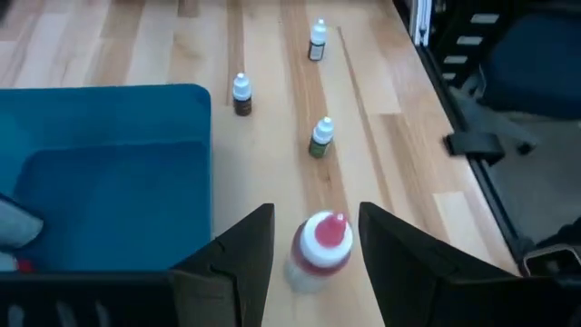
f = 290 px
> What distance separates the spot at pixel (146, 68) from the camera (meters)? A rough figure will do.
0.34 m
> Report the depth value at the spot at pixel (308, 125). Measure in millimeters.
319 mm
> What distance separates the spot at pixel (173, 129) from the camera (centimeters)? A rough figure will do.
28 cm
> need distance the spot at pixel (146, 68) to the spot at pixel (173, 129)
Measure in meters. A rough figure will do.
0.12 m
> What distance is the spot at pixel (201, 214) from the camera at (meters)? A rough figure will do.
0.26 m
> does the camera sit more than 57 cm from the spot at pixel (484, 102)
yes
